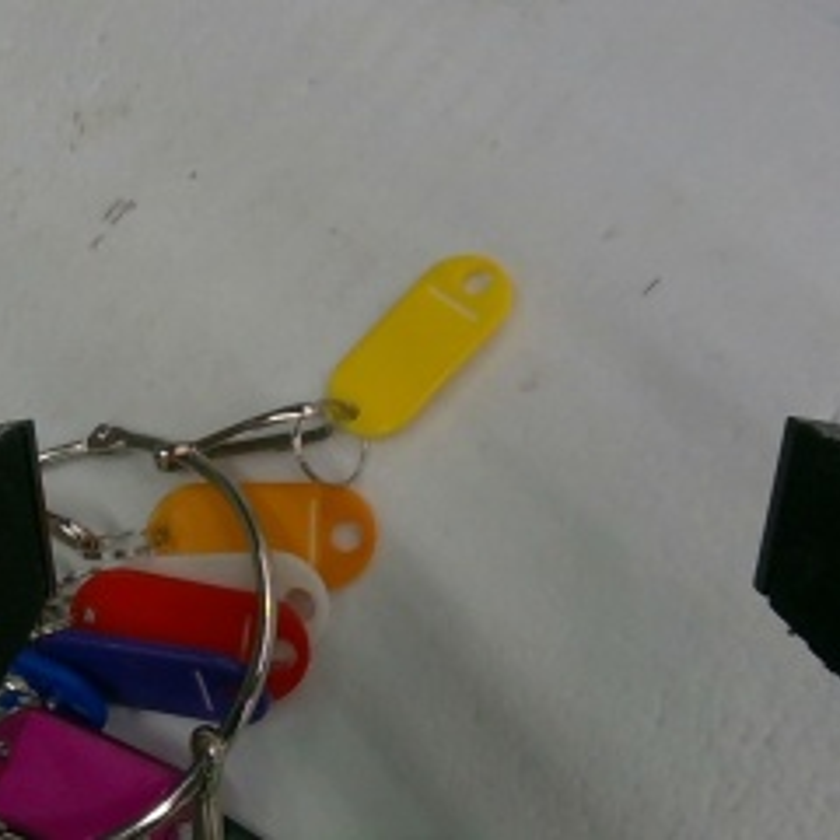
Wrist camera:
* **breadth of the oval yellow plastic key tag at (428,337) (millimeters):** 19
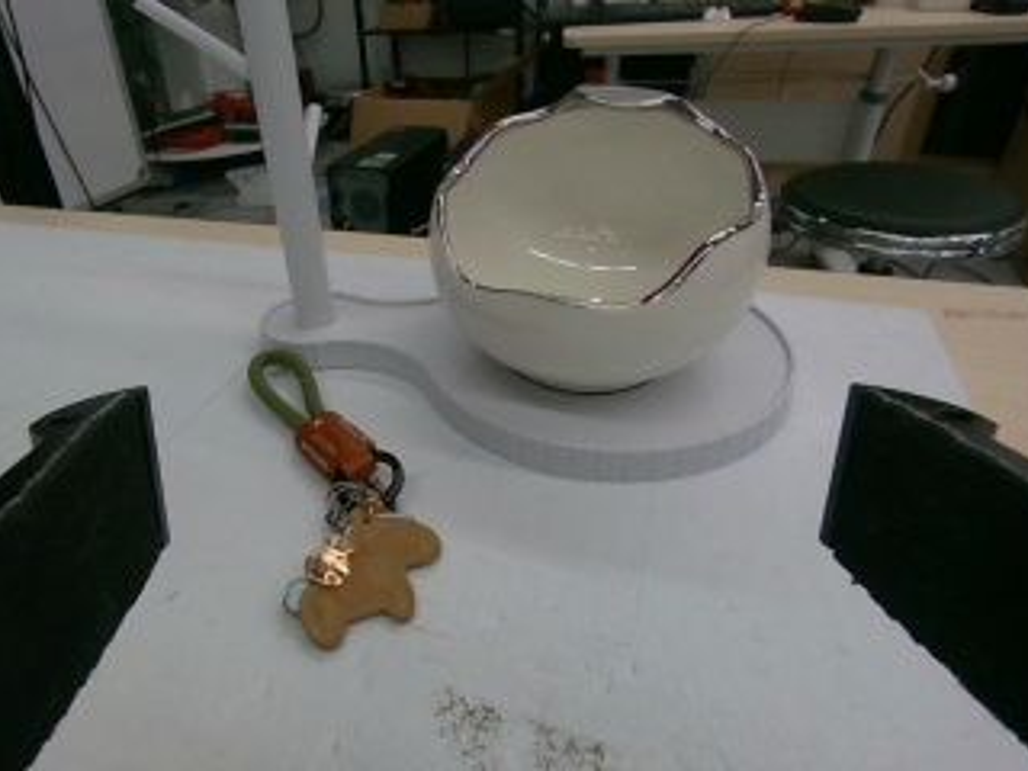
* **breadth of the white bowl at (605,216) (millimeters):** 125
